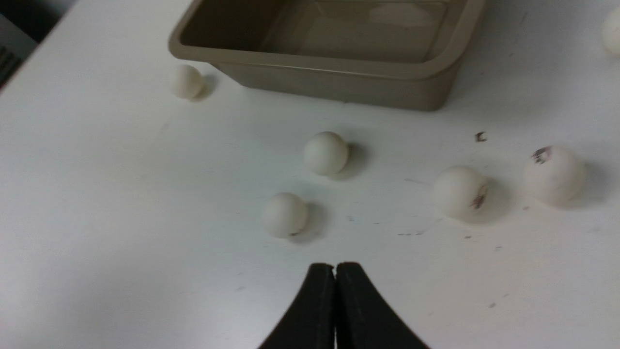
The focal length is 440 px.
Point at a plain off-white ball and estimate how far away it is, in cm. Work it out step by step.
Pixel: (554, 176)
Edges: (539, 199), (569, 149)
Size in the image = sqrt((569 - 539)^2 + (199 - 149)^2) = 58 px
True size: about 4.0 cm
Depth = focal length * true size / size in the image = 440 * 4.0 / 58 = 30.3 cm
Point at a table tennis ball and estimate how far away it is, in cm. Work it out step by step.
Pixel: (326, 150)
Edges: (303, 153), (348, 153)
Size in the image = 348 - 303 = 45 px
True size: about 4.0 cm
Depth = focal length * true size / size in the image = 440 * 4.0 / 45 = 39.1 cm
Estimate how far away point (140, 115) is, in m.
0.561
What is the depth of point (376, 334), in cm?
8.0
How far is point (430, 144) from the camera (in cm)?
38.8
